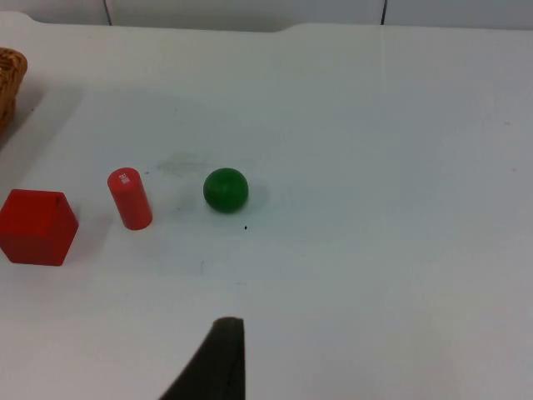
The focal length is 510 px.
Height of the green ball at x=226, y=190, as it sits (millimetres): 37
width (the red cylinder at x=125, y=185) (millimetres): 28
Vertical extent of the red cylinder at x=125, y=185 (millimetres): 62
